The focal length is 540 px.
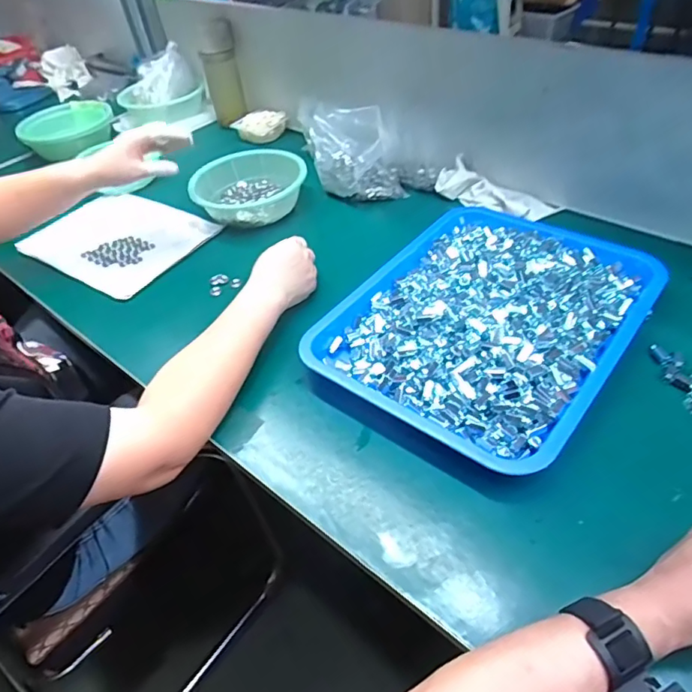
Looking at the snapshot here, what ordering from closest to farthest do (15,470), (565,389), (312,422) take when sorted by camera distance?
(15,470), (565,389), (312,422)

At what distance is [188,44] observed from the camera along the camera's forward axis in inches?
45.19

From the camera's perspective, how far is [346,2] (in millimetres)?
2522

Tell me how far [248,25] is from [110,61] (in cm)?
60.1

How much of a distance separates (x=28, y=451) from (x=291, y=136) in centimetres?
82.5

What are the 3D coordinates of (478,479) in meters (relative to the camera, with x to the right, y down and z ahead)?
(0.123, 0.124, 0.504)

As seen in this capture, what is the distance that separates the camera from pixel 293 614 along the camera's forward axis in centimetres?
111.4

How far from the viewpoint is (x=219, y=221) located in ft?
2.841

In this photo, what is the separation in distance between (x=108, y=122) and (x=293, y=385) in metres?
0.827

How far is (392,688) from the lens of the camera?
3.401 ft

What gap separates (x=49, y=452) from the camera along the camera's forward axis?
480 millimetres

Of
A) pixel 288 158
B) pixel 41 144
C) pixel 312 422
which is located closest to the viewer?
pixel 312 422

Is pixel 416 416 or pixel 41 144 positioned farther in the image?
pixel 41 144

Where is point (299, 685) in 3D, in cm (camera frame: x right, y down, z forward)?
(-9.0, 66.0, 105.6)

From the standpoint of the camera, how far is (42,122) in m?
1.112

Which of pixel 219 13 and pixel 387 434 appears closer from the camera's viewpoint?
pixel 387 434

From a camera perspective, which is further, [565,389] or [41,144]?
[41,144]

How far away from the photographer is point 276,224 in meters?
0.887

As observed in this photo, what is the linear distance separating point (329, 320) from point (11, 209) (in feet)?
1.592

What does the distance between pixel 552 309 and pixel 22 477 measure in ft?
1.897

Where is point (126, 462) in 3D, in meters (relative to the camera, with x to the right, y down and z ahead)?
(-0.204, 0.109, 0.506)

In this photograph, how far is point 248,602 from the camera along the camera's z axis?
1124 millimetres

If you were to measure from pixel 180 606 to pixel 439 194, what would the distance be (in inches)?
36.52
